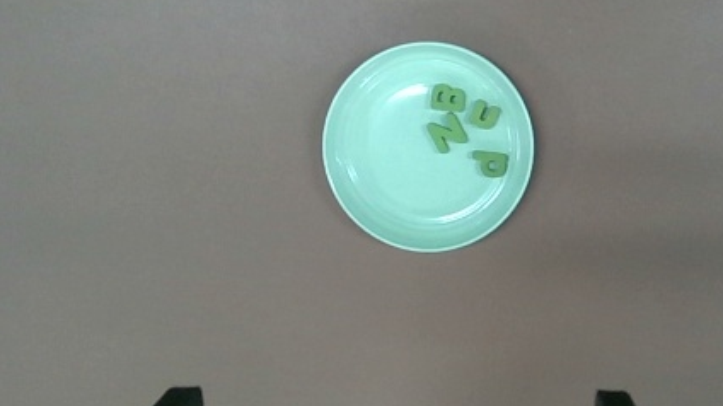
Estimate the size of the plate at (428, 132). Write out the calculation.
True size ≈ 19.8 cm
Edge pixels: (323, 147), (532, 147)
Apparent size = 532 - 323 = 209 px
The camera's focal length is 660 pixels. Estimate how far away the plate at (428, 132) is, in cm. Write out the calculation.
Distance = focal length × true size / apparent size = 660 × 19.8 / 209 = 62.5 cm
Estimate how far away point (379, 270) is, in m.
0.671
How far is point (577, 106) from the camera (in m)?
0.635
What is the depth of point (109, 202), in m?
0.672
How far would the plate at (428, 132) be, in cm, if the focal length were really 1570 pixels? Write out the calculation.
Distance = focal length × true size / apparent size = 1570 × 19.8 / 209 = 148.7 cm
